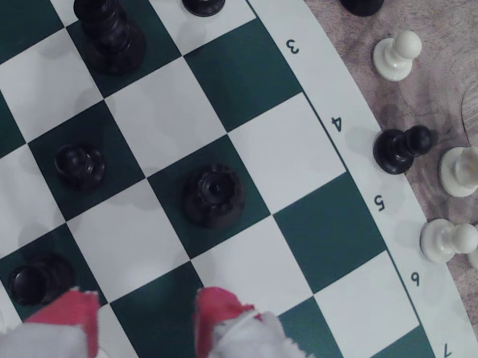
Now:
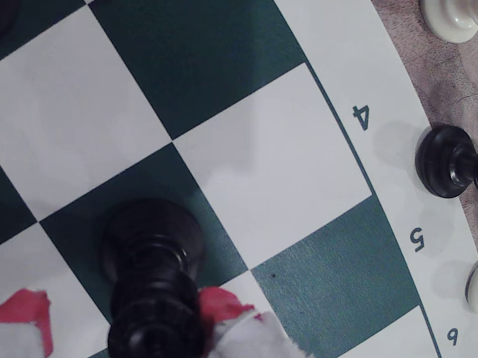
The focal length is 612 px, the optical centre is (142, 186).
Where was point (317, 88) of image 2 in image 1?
[309, 106]
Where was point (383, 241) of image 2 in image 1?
[356, 202]
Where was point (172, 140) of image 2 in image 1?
[227, 133]
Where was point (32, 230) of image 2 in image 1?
[142, 182]
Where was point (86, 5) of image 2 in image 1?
[182, 56]
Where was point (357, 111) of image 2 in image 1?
[334, 120]
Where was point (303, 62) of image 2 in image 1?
[301, 92]
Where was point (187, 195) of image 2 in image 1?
[236, 166]
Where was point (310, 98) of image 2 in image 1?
[305, 112]
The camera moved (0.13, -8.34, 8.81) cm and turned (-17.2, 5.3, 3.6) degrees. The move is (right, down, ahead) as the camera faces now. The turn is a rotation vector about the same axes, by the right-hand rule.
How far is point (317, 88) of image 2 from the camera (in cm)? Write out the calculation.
Same point in image 1: (309, 106)
Lens distortion: too large to triangulate
Depth by eye ≈ 13.6 cm
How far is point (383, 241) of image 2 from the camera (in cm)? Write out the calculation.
Same point in image 1: (356, 202)
Lens distortion: too large to triangulate
Depth by eye ≈ 14.5 cm
